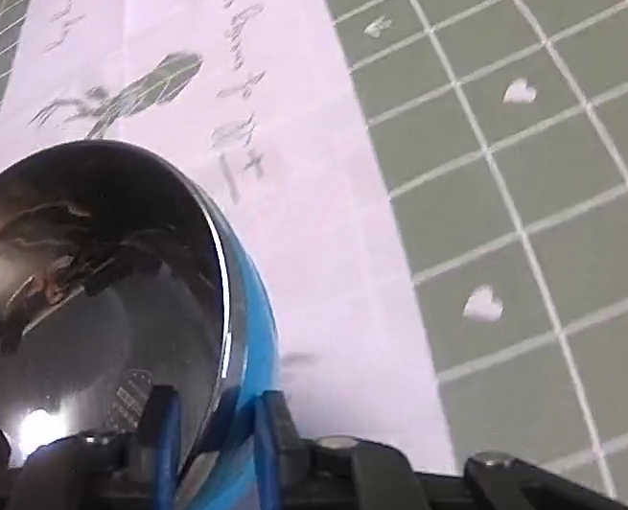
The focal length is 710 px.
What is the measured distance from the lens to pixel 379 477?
0.089 m

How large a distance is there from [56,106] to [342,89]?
0.254 metres

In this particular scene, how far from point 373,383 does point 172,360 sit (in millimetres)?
107

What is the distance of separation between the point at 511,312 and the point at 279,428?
165mm

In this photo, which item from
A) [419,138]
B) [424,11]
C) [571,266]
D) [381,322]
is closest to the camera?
[571,266]

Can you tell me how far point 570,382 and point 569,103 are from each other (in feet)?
0.417

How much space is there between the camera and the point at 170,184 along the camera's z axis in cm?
17.4

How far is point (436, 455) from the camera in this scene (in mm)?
243

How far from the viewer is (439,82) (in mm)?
339

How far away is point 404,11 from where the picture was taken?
0.380 meters

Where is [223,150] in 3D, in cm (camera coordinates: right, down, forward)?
(-4.9, -5.7, 38.7)

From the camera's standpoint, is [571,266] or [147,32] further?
[147,32]

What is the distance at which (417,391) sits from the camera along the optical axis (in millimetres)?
260

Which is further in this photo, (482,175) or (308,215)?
(308,215)

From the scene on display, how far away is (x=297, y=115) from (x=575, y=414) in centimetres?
21.6

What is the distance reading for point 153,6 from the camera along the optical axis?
522 mm

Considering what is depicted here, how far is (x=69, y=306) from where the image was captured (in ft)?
0.664

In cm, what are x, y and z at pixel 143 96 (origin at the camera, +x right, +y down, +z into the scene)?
(-11.1, -10.5, 45.8)

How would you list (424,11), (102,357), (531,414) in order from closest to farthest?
(102,357) < (531,414) < (424,11)

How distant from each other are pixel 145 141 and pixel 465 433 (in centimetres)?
27.6

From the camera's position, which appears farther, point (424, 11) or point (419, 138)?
point (424, 11)

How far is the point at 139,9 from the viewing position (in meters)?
0.534

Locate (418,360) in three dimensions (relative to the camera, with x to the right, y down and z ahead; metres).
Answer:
(0.040, 0.039, 0.267)
